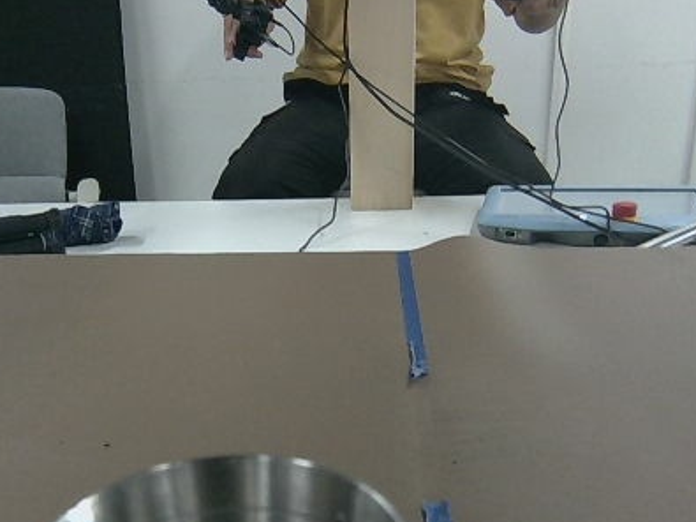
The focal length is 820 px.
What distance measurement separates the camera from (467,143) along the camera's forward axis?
1508 mm

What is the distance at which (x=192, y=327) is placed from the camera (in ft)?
1.662

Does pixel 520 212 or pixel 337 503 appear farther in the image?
pixel 520 212

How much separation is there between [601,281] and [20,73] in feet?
6.986

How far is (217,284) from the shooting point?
58.9cm

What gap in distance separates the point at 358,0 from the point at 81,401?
0.910 meters

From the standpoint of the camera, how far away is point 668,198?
3.781ft

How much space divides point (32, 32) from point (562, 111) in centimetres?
154.7

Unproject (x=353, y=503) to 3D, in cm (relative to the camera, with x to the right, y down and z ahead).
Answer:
(0.1, 3.4, 11.4)

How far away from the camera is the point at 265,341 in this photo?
0.482m

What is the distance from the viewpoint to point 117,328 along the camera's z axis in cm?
50.5

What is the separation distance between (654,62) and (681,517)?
7.882 feet

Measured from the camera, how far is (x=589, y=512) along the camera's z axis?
31.1cm

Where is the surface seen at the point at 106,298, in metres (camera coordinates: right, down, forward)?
(-0.169, 0.026, 0.562)

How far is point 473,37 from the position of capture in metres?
1.678

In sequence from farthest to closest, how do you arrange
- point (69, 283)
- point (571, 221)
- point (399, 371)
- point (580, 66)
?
point (580, 66)
point (571, 221)
point (69, 283)
point (399, 371)

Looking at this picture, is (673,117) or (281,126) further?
(673,117)

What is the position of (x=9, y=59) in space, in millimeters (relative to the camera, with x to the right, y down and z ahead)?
(-957, -572, 2304)

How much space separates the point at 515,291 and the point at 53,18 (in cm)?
208.2

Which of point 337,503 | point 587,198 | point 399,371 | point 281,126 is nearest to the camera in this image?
point 337,503

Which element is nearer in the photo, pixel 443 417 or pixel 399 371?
pixel 443 417

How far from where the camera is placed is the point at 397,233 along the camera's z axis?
3.709ft

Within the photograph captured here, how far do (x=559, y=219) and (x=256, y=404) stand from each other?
28.69 inches
